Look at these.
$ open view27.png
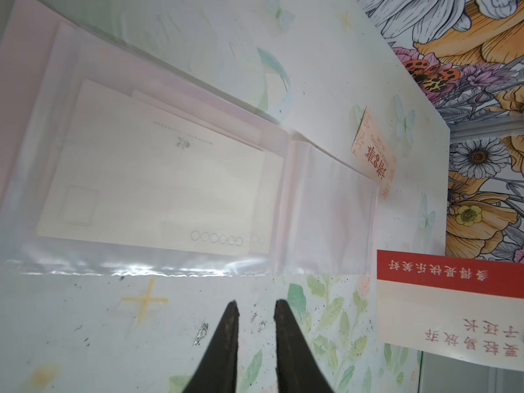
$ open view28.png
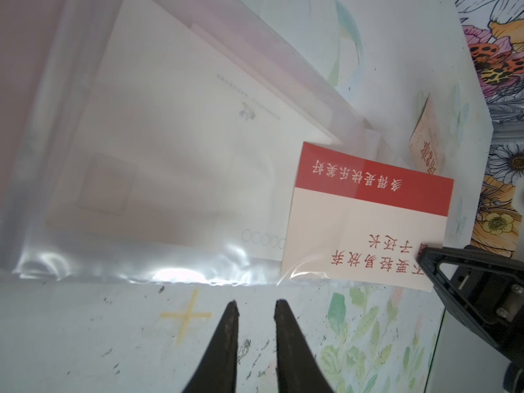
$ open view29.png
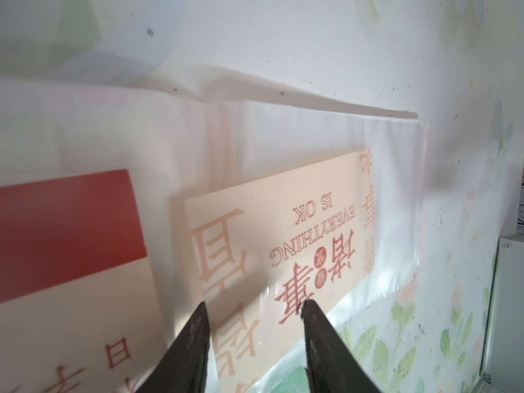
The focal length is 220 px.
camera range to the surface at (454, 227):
29.0 centimetres
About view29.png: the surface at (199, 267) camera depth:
9.4 centimetres
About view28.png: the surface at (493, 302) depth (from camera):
18.6 centimetres
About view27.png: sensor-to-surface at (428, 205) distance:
56.6 centimetres
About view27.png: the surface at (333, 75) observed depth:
31.6 centimetres
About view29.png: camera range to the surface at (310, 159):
13.1 centimetres
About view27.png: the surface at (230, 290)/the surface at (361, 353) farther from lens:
the surface at (361, 353)
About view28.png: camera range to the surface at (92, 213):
9.6 centimetres
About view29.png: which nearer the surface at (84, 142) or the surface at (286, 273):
the surface at (84, 142)
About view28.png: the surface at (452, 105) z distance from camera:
38.6 centimetres
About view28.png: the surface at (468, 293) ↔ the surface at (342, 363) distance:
15.1 centimetres
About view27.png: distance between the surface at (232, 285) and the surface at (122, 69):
19.1 centimetres
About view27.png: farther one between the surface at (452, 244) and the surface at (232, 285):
the surface at (452, 244)
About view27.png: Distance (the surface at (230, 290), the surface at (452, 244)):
77.1 centimetres
